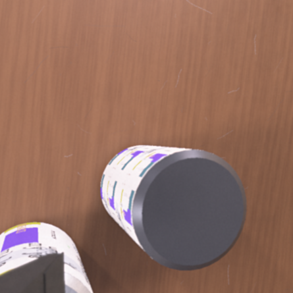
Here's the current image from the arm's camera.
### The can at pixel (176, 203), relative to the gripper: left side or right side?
left

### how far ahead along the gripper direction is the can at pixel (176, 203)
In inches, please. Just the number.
3.1

